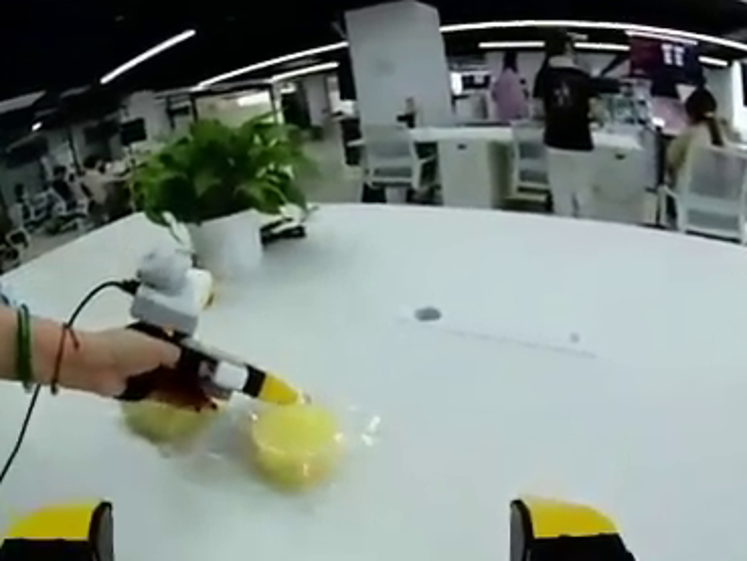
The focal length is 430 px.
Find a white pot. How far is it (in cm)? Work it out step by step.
Position in the image: (229, 244)
Edges: (222, 217), (237, 276)
Span in pixels = sqrt((237 - 222)^2 + (276 - 217)^2) = 61 px
Physical span: about 12.4 cm
Distance from the camera = focal length * physical span / span in pixels = 430 * 12.4 / 61 = 87.4 cm
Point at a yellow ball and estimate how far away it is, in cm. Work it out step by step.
Position in the image: (296, 438)
Edges: (256, 451), (338, 440)
Span in pixels = sqrt((338 - 256)^2 + (451 - 440)^2) = 83 px
Physical span: about 7.2 cm
Distance from the camera = focal length * physical span / span in pixels = 430 * 7.2 / 83 = 37.3 cm
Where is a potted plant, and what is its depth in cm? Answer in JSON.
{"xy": [219, 175], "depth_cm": 75.6}
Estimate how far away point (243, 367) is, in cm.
40.3
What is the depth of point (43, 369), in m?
0.328
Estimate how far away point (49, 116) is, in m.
4.601
